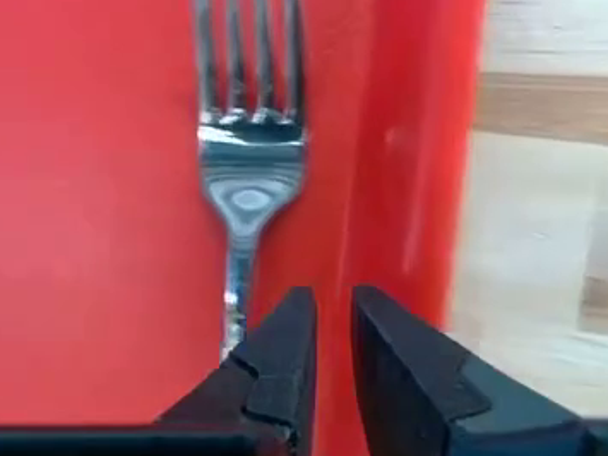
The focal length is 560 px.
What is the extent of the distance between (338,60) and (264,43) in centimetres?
1.8

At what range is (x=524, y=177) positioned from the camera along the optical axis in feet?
0.43

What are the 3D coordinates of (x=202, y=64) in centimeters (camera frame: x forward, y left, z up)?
(13.4, 2.5, 4.0)

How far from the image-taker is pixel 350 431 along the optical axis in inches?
5.25

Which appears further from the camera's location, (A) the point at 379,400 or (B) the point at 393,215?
(B) the point at 393,215

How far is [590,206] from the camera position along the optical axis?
131 mm

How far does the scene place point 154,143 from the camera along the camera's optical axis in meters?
0.14

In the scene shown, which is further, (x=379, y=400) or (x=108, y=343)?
(x=108, y=343)

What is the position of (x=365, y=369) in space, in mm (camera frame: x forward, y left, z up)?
(93, -10, -23)

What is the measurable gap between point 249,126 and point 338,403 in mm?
70

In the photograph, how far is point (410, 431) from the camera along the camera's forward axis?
73mm

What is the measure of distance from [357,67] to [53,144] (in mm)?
81

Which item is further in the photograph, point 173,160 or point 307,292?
point 173,160

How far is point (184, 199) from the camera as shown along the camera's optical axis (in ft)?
0.46

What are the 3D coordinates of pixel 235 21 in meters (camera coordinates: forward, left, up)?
(0.134, 0.017, 0.051)

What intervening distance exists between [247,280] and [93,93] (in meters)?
0.06

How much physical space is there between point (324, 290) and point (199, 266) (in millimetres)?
32

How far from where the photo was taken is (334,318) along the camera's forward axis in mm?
136

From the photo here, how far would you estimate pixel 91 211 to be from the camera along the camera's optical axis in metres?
0.14

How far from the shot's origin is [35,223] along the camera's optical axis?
144 mm

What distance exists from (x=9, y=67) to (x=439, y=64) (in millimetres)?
110
